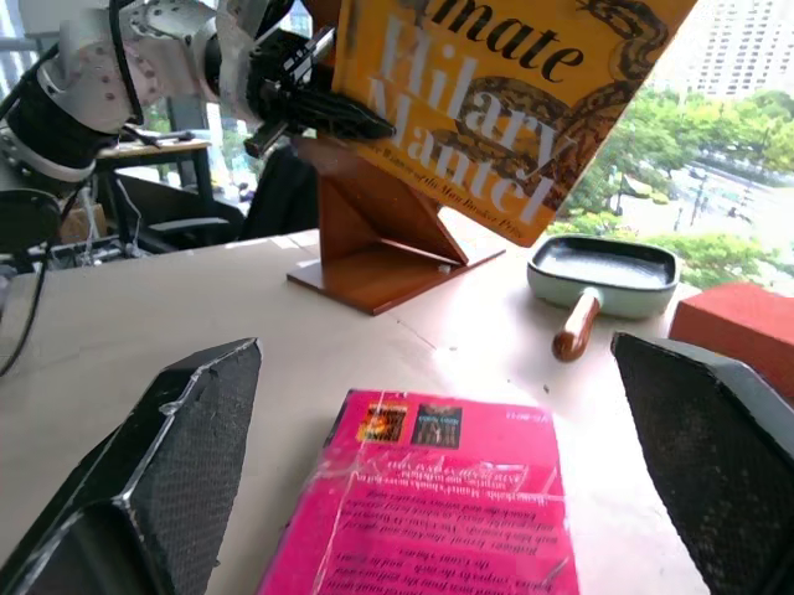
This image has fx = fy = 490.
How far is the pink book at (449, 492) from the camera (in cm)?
27.7
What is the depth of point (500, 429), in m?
0.32
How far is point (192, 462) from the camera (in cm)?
6.9
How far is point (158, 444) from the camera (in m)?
0.06
